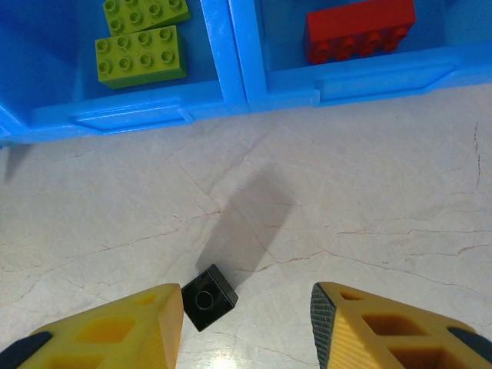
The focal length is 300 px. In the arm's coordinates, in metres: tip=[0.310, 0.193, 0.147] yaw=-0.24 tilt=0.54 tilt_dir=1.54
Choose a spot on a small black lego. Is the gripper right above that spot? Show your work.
Small black lego: at (209, 297)
Going straight down, the gripper lands at: (268, 245)
Error right in the image: about -0.040 m
Error up in the image: about -0.034 m
Image right, in the arm's axes = (cos(yaw), sin(yaw)) = (cos(-0.24), sin(-0.24)) = (0.971, -0.238)
Image up, in the arm's axes = (-sin(yaw), cos(yaw)) = (0.238, 0.971)
Move = error right * image right + error up * image up = -0.040 * (0.971, -0.238) + (-0.034) * (0.238, 0.971) = (-0.047, -0.023) m
Target = tip + move = (0.310, 0.193) + (-0.047, -0.023) = (0.263, 0.170) m
Length of the move = sqrt((-0.047)^2 + (-0.023)^2) = 0.052 m
Lined up (within 0.02 m)? 0.052 >= 0.02, so no
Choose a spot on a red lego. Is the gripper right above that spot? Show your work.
Red lego: at (360, 29)
Going straight down, the gripper lands at: (268, 245)
Error right in the image: about 0.061 m
Error up in the image: about 0.136 m
Image right, in the arm's axes = (cos(yaw), sin(yaw)) = (cos(-0.24), sin(-0.24)) = (0.971, -0.238)
Image up, in the arm's axes = (-sin(yaw), cos(yaw)) = (0.238, 0.971)
Move = error right * image right + error up * image up = 0.061 * (0.971, -0.238) + 0.136 * (0.238, 0.971) = (0.092, 0.118) m
Target = tip + move = (0.310, 0.193) + (0.092, 0.118) = (0.402, 0.311) m
Length of the move = sqrt(0.092^2 + 0.118^2) = 0.150 m
Lined up (within 0.02 m)? 0.150 >= 0.02, so no
